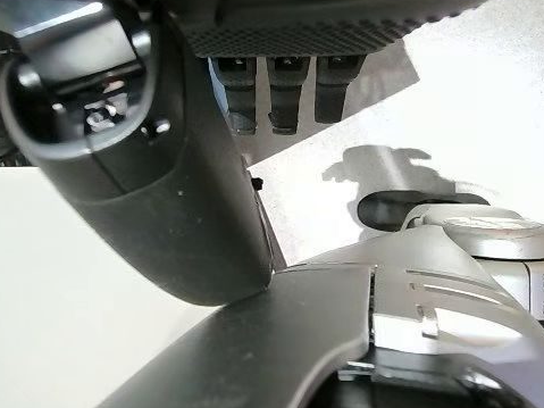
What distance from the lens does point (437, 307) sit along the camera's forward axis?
9.3cm

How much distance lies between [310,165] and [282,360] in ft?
2.05

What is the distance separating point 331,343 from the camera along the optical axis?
6.6 centimetres

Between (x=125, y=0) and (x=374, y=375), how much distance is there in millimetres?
73

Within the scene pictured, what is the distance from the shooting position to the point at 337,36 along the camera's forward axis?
6.7cm

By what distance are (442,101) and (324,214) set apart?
0.908 ft

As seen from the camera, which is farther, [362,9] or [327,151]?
[327,151]

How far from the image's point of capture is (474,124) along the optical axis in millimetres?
549

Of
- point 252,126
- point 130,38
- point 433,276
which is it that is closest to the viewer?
point 130,38

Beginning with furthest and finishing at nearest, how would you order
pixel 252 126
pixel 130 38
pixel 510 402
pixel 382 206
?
pixel 382 206, pixel 252 126, pixel 510 402, pixel 130 38

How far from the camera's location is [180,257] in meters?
0.07

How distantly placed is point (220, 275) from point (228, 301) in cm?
1.3

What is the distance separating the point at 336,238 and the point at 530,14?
45.4cm

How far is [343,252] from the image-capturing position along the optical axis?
0.18 m

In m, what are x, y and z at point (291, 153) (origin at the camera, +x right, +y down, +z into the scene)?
(0.037, -0.101, 0.693)

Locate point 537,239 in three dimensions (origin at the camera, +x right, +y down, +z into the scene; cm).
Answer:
(19.4, 2.5, 26.2)

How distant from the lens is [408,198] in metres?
0.56

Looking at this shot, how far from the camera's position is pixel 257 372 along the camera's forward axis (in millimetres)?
59

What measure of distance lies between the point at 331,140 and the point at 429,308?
0.57m

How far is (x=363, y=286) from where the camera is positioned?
0.09 m

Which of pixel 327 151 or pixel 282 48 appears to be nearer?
pixel 282 48

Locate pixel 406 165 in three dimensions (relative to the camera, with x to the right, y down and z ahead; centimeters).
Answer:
(22.4, -6.5, 58.9)
